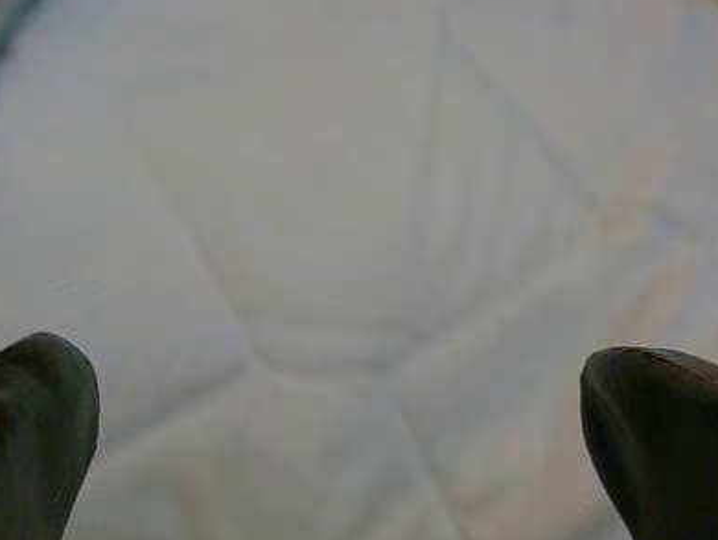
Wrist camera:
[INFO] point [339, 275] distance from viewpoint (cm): 20.4
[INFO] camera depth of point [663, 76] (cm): 26.3
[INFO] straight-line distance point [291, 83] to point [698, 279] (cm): 13.3
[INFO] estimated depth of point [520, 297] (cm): 21.5
